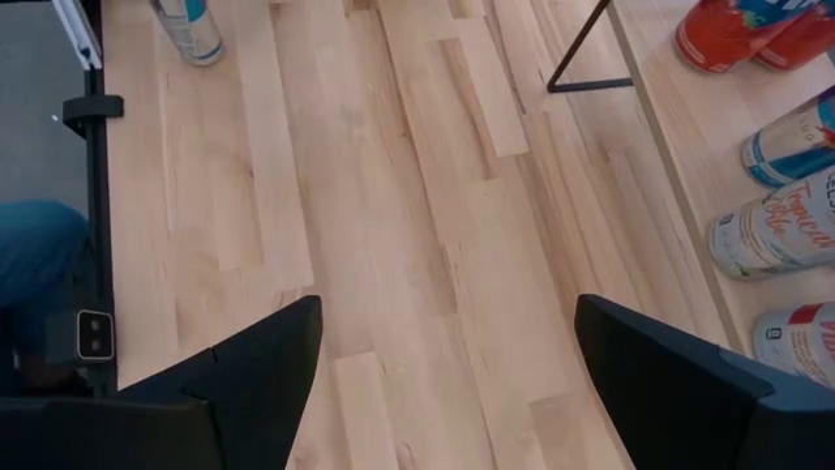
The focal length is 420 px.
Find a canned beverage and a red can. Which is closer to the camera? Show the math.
Canned beverage: pixel (770, 239), depth ≈ 27.4 cm
Red can: pixel (804, 41), depth ≈ 35.0 cm
Depths: 27.4 < 35.0
Closer: canned beverage
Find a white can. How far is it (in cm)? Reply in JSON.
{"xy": [792, 332], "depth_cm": 27.6}
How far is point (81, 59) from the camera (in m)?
0.477
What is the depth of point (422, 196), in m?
0.475
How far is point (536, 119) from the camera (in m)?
0.518
